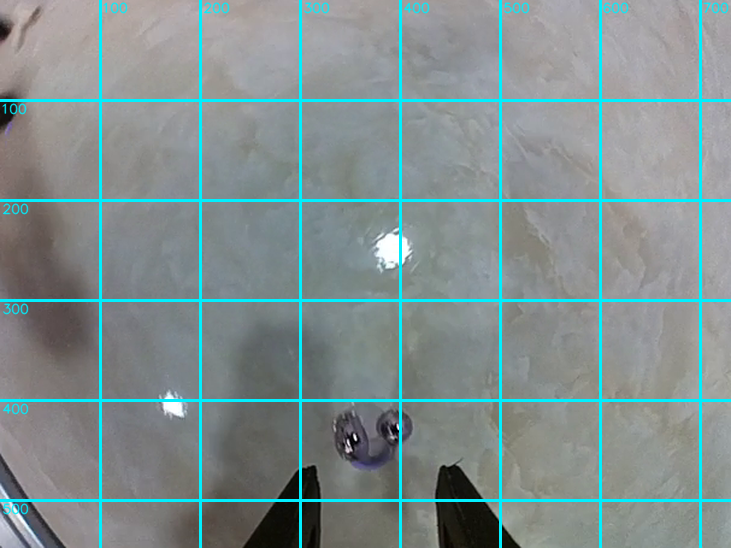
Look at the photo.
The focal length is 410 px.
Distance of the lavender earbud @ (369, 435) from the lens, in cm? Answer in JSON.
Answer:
{"value_cm": 15.5}
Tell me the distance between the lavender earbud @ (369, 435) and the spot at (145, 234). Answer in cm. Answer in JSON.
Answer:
{"value_cm": 12.4}
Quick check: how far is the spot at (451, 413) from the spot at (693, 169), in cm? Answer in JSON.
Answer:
{"value_cm": 19.1}
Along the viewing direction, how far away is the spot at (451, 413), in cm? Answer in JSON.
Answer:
{"value_cm": 15.7}
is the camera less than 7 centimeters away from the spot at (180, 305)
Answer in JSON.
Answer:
{"value": false}
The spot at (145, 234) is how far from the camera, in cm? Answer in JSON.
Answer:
{"value_cm": 15.6}
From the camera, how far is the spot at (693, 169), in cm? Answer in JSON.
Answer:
{"value_cm": 17.6}
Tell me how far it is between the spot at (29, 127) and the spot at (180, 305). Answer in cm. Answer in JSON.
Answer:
{"value_cm": 13.6}
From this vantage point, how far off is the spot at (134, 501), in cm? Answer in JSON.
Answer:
{"value_cm": 14.5}
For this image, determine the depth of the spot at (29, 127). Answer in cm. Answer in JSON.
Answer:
{"value_cm": 15.6}
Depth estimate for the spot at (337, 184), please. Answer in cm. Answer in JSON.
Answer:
{"value_cm": 16.3}
